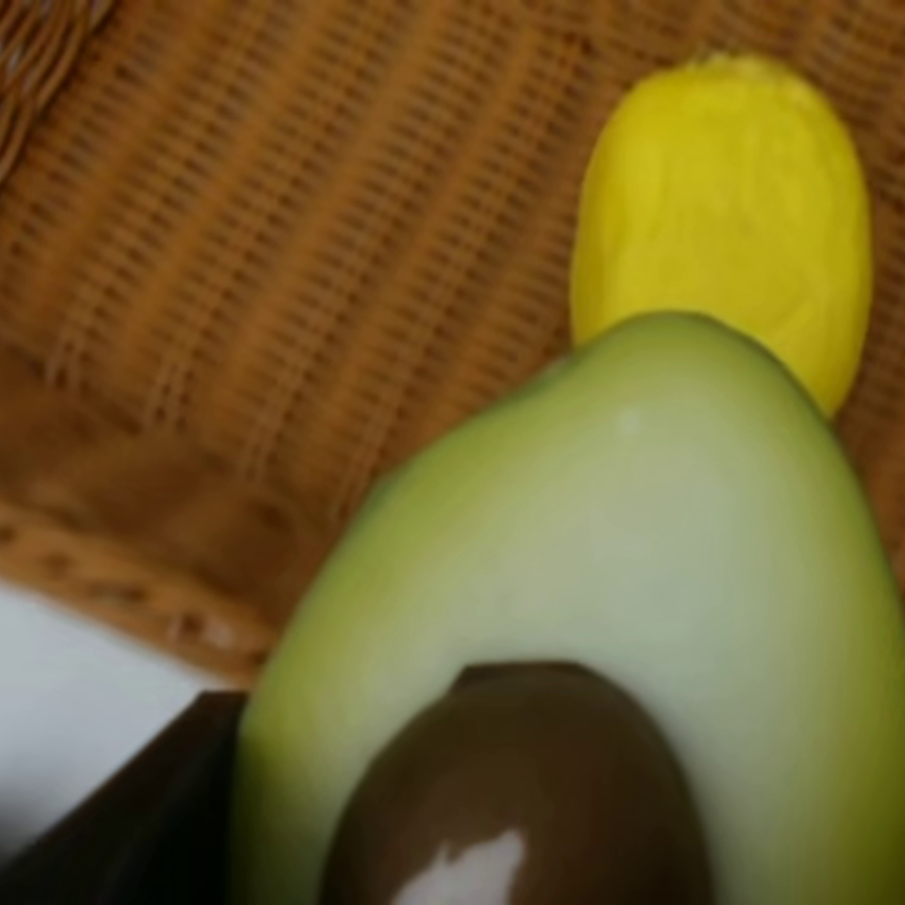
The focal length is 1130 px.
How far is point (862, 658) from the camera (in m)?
0.094
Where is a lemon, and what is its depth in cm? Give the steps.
Position in the image: (726, 206)
Edge pixels: (585, 176), (872, 257)
Apparent size = sqrt((872 - 585)^2 + (257 - 176)^2) = 298 px
Actual size ≈ 5.7 cm
Distance = focal length * actual size / apparent size = 1130 * 5.7 / 298 = 21.6 cm
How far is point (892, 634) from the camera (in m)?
0.097
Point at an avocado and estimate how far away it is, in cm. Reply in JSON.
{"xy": [651, 519], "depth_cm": 9.3}
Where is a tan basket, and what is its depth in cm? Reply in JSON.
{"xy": [268, 249], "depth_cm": 26.5}
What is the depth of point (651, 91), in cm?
21.4
